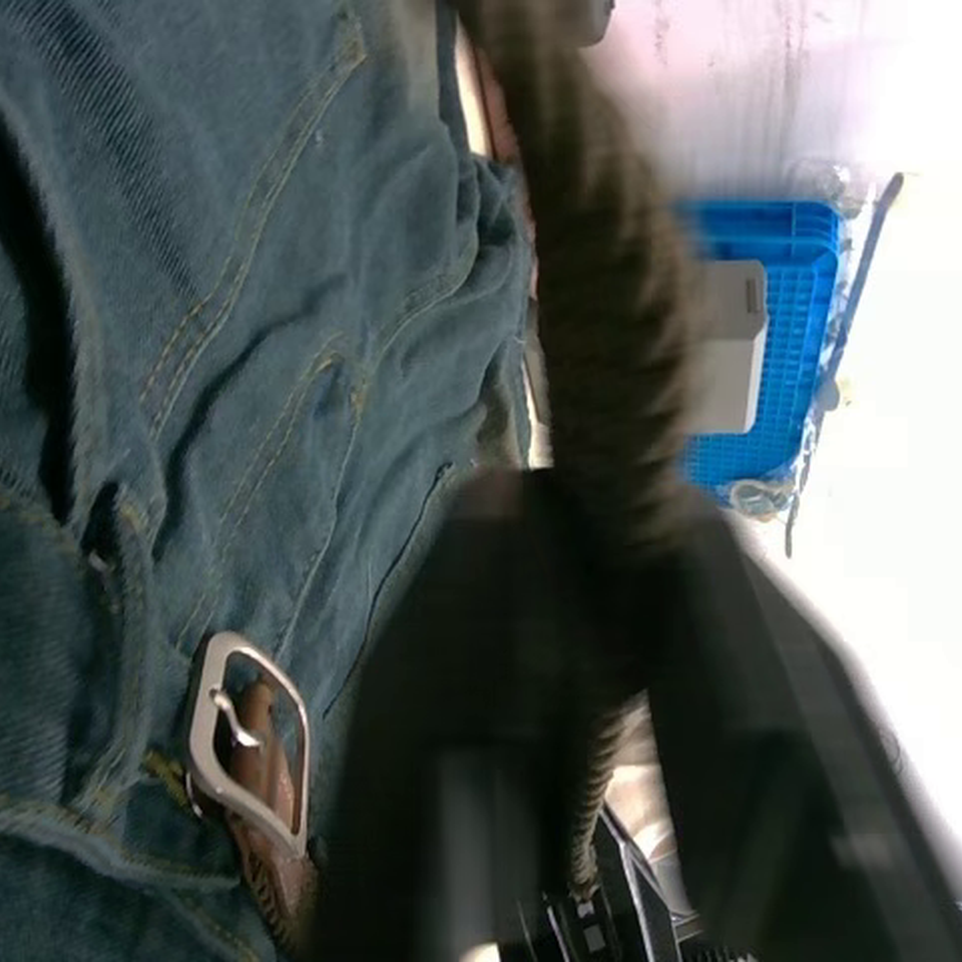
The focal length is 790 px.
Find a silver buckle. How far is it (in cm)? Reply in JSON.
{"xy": [209, 696], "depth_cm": 16.3}
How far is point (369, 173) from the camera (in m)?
0.230
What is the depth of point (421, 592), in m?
0.069
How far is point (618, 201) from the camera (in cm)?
6.4
